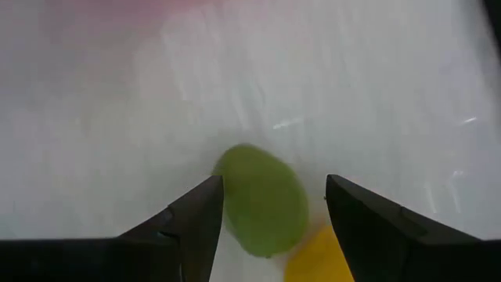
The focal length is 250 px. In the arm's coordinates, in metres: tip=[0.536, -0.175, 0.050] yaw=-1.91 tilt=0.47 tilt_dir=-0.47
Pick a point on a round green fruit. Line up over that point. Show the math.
Round green fruit: pixel (262, 199)
Going straight down, the gripper lands at: (265, 181)
Error right in the picture ~ -0.002 m
Error up in the picture ~ -0.010 m
Picture right, in the arm's axes = (cos(yaw), sin(yaw)) = (cos(-1.91), sin(-1.91)) = (-0.333, -0.943)
Picture up, in the arm's axes = (-sin(yaw), cos(yaw)) = (0.943, -0.333)
Move = error right * picture right + error up * picture up = -0.002 * (-0.333, -0.943) + (-0.010) * (0.943, -0.333) = (-0.009, 0.005) m
New position = tip + move = (0.536, -0.175) + (-0.009, 0.005) = (0.527, -0.170) m
Length of the move = sqrt((-0.009)**2 + 0.005**2) = 0.010 m
Lined up before moving (within 0.02 m)? 0.010 < 0.02, so yes
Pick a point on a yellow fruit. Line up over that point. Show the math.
Yellow fruit: pixel (320, 262)
Going straight down, the gripper lands at: (265, 181)
Error right in the picture ~ 0.033 m
Error up in the picture ~ -0.048 m
Picture right, in the arm's axes = (cos(yaw), sin(yaw)) = (cos(-1.91), sin(-1.91)) = (-0.333, -0.943)
Picture up, in the arm's axes = (-sin(yaw), cos(yaw)) = (0.943, -0.333)
Move = error right * picture right + error up * picture up = 0.033 * (-0.333, -0.943) + (-0.048) * (0.943, -0.333) = (-0.056, -0.015) m
New position = tip + move = (0.536, -0.175) + (-0.056, -0.015) = (0.480, -0.190) m
Length of the move = sqrt((-0.056)**2 + (-0.015)**2) = 0.058 m
Lined up before moving (within 0.02 m)? 0.058 >= 0.02, so no
